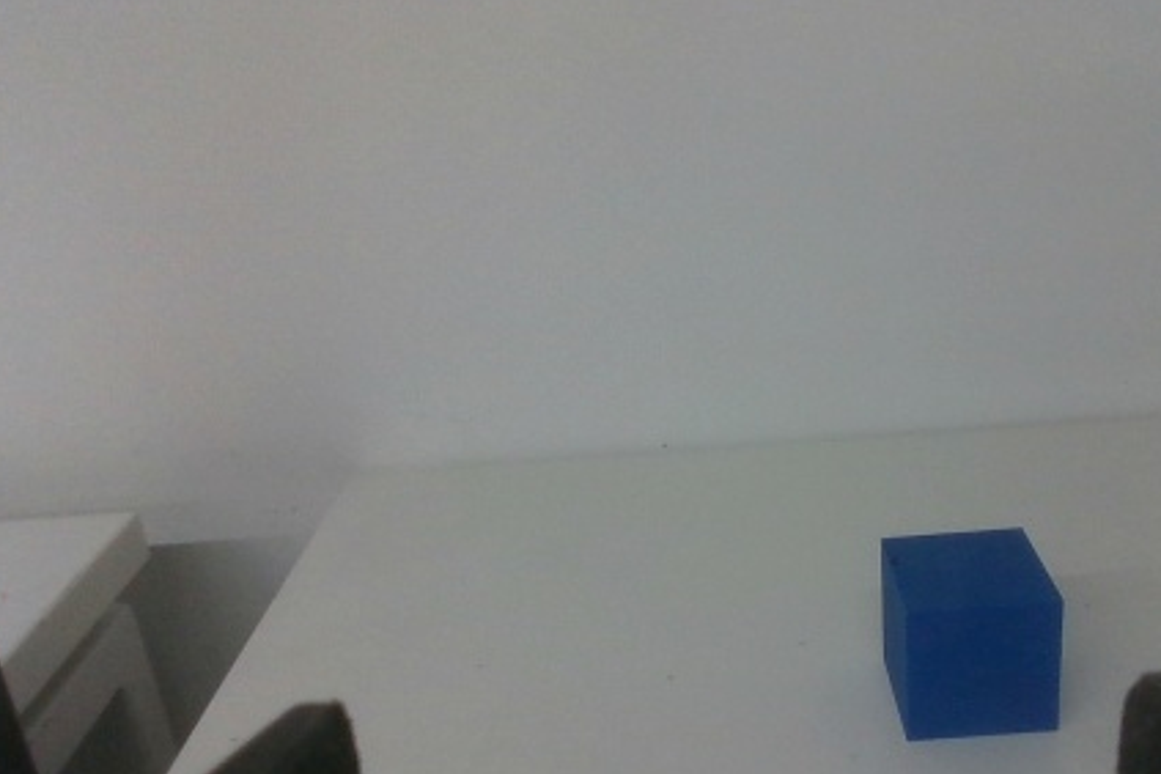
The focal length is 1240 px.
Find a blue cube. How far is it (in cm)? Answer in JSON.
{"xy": [970, 596], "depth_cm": 40.7}
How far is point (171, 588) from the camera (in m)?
0.702
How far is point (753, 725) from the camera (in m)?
0.438
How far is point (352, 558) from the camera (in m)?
0.587
